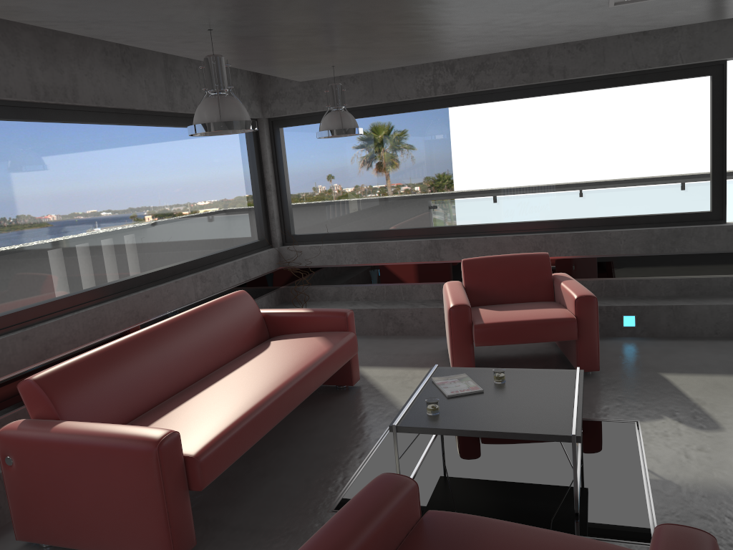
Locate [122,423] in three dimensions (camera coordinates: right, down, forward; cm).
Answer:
(-143, 87, 371)

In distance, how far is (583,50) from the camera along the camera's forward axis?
6031 mm

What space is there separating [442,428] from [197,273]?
3452 mm

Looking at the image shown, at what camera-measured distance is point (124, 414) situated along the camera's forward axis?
374 centimetres

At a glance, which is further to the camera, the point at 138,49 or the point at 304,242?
the point at 304,242

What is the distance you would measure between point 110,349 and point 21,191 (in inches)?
54.7

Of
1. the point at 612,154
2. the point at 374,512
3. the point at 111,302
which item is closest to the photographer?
the point at 374,512

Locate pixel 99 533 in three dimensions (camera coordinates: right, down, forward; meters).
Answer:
(-1.32, 1.28, 3.13)

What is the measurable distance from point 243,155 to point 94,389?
405cm

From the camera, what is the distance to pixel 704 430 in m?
3.97

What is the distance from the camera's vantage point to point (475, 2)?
347 centimetres

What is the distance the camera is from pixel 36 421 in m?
3.30

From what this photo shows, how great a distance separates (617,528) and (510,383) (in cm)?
107

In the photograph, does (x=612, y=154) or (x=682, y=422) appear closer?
(x=682, y=422)

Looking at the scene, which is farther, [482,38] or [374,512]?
[482,38]

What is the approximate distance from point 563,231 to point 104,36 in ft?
15.4

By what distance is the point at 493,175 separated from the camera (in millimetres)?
6713

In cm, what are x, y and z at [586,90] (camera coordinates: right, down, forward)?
(217, -181, 625)

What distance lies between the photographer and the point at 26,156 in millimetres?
4392

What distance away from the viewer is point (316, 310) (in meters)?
5.29

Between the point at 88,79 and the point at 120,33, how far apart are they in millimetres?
1559

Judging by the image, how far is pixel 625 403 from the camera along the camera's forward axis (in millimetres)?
4494

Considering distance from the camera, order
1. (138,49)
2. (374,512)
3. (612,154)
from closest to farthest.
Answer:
(374,512), (138,49), (612,154)
